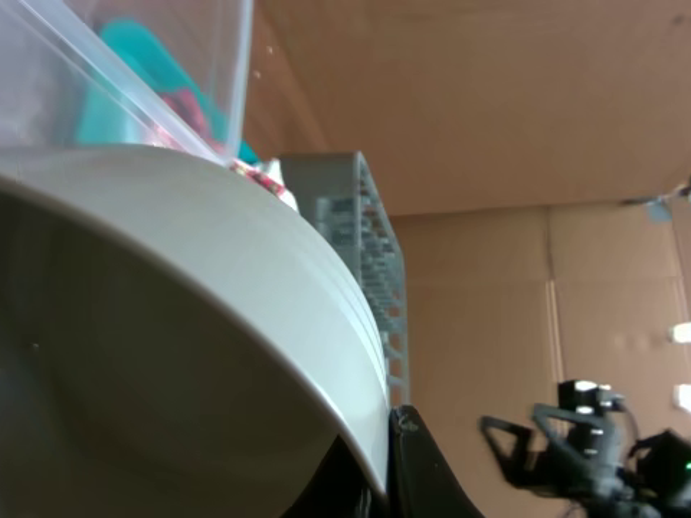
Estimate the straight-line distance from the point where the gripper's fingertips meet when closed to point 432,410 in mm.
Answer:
1073

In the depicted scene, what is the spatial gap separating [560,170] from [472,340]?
1.458 feet

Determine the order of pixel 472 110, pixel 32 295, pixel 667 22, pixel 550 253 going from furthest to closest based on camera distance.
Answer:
pixel 550 253, pixel 472 110, pixel 667 22, pixel 32 295

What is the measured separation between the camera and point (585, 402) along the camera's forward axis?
49.8 cm

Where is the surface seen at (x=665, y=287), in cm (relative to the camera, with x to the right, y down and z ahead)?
(75.5, 6.6, 103.5)

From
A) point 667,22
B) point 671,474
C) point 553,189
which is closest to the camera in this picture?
point 671,474

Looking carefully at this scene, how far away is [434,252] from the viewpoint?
1.208 metres

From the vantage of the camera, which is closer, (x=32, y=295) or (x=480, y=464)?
(x=32, y=295)

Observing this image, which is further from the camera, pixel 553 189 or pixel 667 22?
pixel 553 189

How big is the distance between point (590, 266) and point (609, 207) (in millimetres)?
164

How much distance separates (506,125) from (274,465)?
79.3 cm

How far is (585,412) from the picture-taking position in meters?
0.492

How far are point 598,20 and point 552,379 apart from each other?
2.529 ft

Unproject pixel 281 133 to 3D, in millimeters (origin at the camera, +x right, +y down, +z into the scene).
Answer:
(-82, -165, 621)

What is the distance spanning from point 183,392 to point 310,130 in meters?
0.656

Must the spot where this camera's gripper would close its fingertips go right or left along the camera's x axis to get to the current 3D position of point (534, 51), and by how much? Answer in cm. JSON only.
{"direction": "right", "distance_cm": 25.8}

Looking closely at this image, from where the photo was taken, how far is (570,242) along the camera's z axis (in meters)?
1.121

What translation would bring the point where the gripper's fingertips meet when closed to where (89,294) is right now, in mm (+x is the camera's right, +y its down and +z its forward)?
(-74, -25, 33)

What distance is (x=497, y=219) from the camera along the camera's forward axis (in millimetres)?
1190

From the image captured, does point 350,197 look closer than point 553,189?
Yes

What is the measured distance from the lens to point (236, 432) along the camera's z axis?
0.438 ft

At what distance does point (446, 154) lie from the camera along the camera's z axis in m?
0.895

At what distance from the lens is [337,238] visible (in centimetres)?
55.9

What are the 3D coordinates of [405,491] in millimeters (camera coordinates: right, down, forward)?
(8, 30, 60)

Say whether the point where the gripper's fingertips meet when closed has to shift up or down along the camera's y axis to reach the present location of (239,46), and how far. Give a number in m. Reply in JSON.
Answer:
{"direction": "up", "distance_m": 0.143}

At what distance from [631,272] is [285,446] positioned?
117.1 cm

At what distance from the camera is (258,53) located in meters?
0.558
